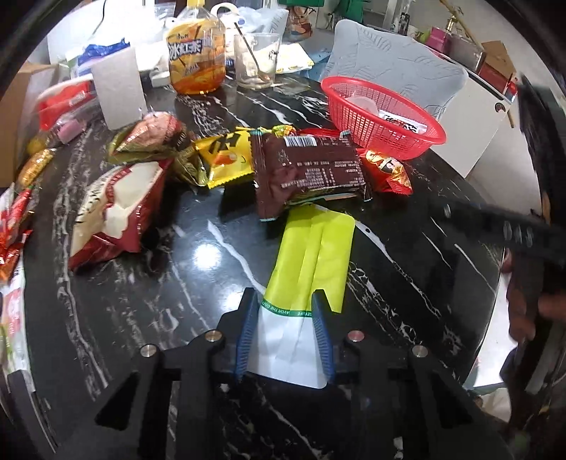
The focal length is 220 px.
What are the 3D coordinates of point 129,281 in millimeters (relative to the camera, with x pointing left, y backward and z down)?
(110, -126, 30)

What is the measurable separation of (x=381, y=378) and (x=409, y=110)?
359 millimetres

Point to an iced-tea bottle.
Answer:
(196, 53)

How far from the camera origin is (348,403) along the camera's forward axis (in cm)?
10.0

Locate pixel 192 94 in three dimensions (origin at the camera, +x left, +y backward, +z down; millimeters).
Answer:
(161, -302, -260)

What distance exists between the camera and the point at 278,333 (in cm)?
11.9

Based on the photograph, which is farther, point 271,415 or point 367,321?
point 367,321

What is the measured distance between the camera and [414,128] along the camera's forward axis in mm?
225

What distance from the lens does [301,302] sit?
0.13m

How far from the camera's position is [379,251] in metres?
0.16

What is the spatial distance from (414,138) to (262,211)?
0.553 feet

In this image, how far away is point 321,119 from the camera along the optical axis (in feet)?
0.89

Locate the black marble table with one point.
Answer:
(177, 290)

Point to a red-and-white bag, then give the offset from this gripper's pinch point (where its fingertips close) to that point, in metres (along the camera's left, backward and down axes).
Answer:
(117, 212), offset (0.108, 0.019, -0.052)

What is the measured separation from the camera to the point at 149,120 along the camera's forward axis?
5.48 inches

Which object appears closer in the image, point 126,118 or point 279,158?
point 279,158

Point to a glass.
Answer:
(260, 58)

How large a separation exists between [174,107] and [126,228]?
272 millimetres

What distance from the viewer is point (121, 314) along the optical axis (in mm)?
113

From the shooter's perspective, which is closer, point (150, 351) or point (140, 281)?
point (150, 351)

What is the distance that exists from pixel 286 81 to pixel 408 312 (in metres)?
0.45

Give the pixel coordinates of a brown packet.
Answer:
[308,170]

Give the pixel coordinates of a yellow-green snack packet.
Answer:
(315,255)
